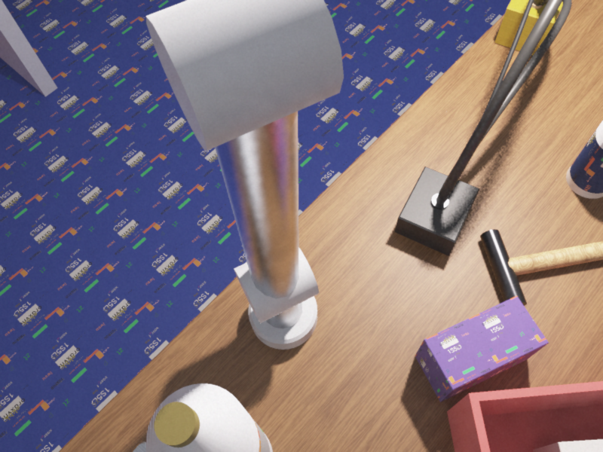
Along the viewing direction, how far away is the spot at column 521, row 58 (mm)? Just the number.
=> 601
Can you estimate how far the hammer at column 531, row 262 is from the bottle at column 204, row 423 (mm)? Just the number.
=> 516
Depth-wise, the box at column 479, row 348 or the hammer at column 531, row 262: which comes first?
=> box
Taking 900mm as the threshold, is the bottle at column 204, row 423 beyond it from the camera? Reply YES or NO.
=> NO.
